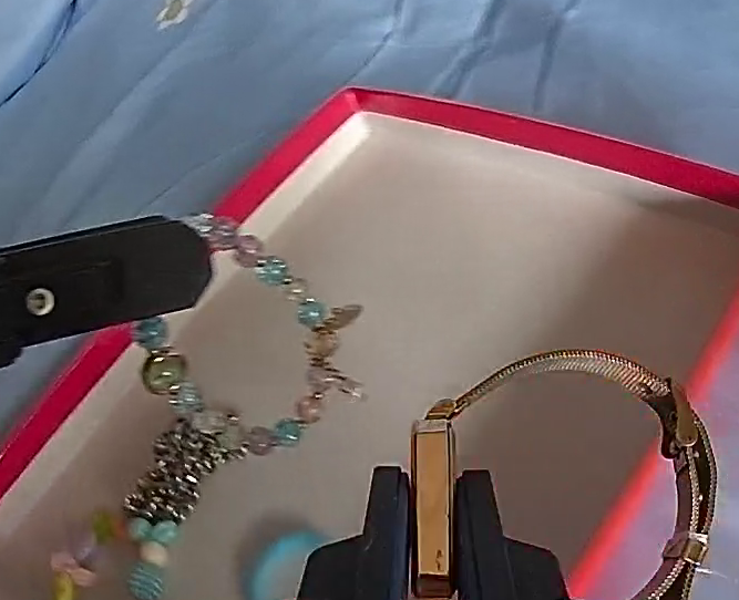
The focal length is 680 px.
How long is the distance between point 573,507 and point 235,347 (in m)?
0.154

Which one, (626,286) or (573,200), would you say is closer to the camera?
(626,286)

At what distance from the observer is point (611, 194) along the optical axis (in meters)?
0.252

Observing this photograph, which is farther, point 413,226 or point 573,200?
point 413,226

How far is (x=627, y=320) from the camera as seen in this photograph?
218mm

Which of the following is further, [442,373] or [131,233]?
[442,373]

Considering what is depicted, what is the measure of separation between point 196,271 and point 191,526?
0.124 metres

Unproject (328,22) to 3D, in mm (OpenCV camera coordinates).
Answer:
(-32, -203, 471)

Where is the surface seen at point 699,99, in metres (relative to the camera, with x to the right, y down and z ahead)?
(0.141, -0.088, 0.261)

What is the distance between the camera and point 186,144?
42.5 centimetres

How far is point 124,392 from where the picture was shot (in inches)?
11.26

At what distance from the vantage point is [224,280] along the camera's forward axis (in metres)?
0.309

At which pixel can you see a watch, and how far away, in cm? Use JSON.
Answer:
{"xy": [434, 505], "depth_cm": 10.9}

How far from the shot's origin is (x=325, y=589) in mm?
89

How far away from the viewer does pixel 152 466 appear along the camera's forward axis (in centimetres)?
25.2

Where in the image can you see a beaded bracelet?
[255, 350]

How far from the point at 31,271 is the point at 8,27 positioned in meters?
0.727

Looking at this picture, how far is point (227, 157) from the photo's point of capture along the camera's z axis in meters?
0.367

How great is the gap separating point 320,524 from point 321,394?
0.167 feet
